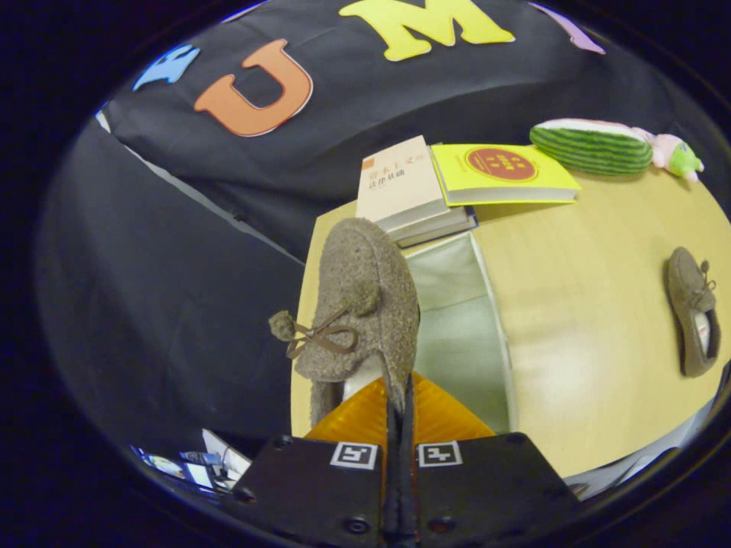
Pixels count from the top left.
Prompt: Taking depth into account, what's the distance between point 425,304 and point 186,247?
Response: 0.732 m

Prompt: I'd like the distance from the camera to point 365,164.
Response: 0.554 m

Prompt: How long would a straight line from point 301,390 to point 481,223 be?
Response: 0.553 m

